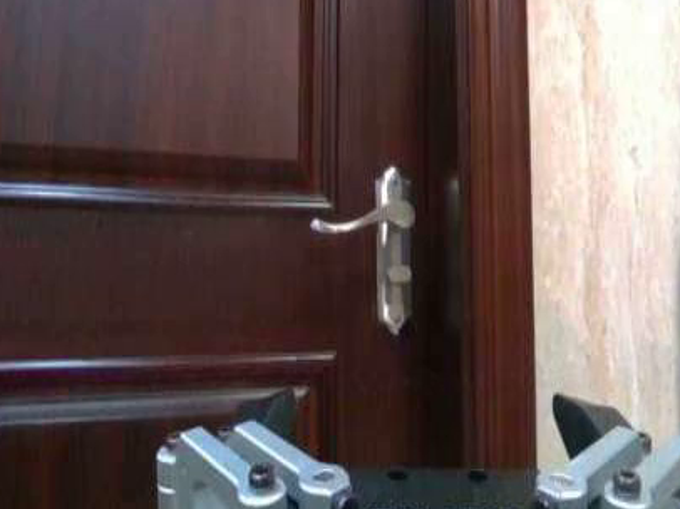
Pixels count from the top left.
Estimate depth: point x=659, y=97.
621 mm.
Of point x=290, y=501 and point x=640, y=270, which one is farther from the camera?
Point x=640, y=270.
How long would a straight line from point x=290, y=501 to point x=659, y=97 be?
649 mm.
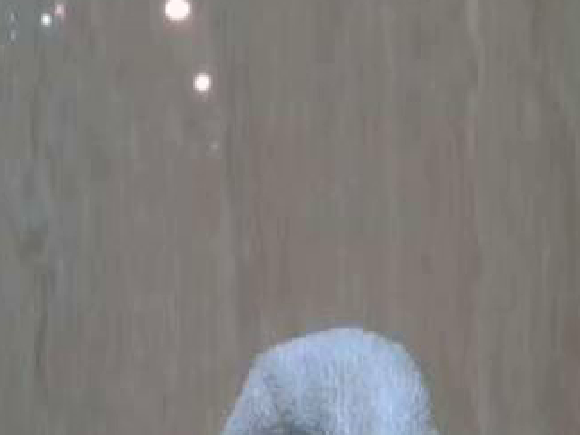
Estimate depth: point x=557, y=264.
299 mm.
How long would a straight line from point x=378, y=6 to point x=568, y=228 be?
134 mm.
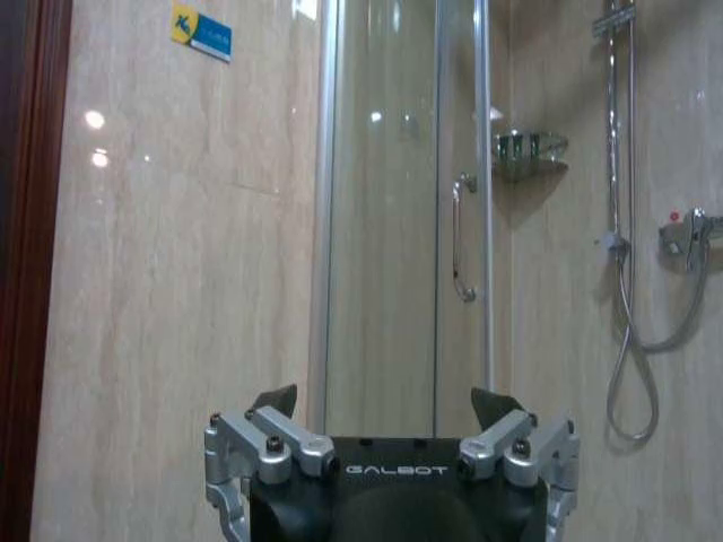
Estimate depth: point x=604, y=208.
1212 mm.
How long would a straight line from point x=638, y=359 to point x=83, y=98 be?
1472 mm.
